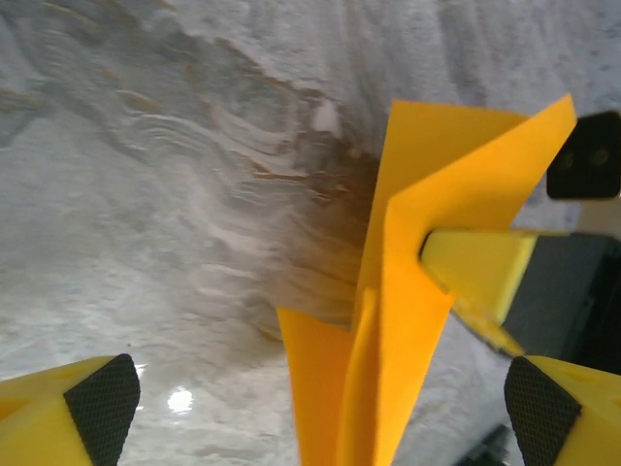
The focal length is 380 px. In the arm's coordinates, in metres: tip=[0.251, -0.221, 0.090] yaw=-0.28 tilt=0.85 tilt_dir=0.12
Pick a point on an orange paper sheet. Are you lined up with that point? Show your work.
Orange paper sheet: at (462, 167)
Spot straight below the gripper: (172, 303)
Error right in the image ≈ 0.091 m
Error up in the image ≈ 0.051 m
Image right, in the arm's axes = (cos(yaw), sin(yaw)) = (cos(-0.28), sin(-0.28)) = (0.961, -0.276)
Image up, in the arm's axes = (-sin(yaw), cos(yaw)) = (0.276, 0.961)
Move = error right · image right + error up · image up = 0.091 · (0.961, -0.276) + 0.051 · (0.276, 0.961) = (0.102, 0.024) m
New position = tip + move = (0.251, -0.221) + (0.102, 0.024) = (0.353, -0.197) m
Length of the move = √(0.102² + 0.024²) = 0.105 m
Lined up (within 0.02 m)? 0.105 ≥ 0.02, so no
